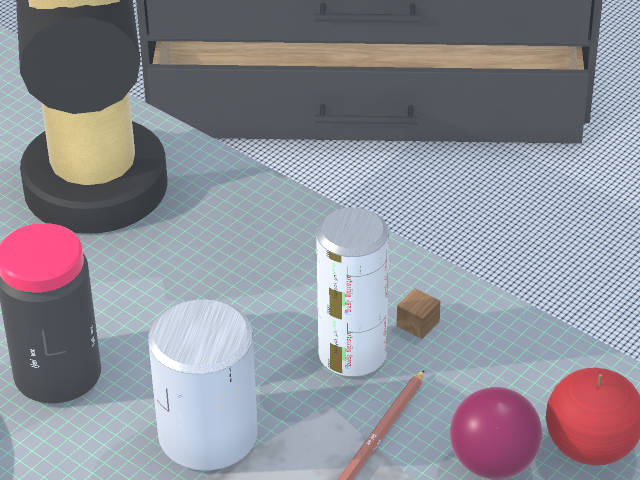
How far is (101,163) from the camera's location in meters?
1.569

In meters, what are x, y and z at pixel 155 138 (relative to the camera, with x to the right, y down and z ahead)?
(-0.141, -0.087, 1.626)

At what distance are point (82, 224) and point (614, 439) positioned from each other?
0.489 metres

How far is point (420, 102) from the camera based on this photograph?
8.832 feet

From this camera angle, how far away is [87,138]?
1.549m

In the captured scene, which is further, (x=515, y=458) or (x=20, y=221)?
(x=20, y=221)

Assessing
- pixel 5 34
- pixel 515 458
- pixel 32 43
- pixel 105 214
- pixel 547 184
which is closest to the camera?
pixel 515 458

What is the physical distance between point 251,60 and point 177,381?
5.161 ft

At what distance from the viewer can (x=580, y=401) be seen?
135.7 centimetres

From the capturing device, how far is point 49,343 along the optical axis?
1.396 metres

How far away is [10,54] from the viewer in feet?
5.829

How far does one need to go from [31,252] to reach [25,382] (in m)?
0.114

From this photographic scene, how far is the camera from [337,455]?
1404mm

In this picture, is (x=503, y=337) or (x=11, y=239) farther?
(x=503, y=337)

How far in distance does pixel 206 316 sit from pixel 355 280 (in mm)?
114

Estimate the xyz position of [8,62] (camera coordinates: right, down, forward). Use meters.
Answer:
(-0.289, -0.165, 1.767)

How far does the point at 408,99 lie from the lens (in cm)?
268.9
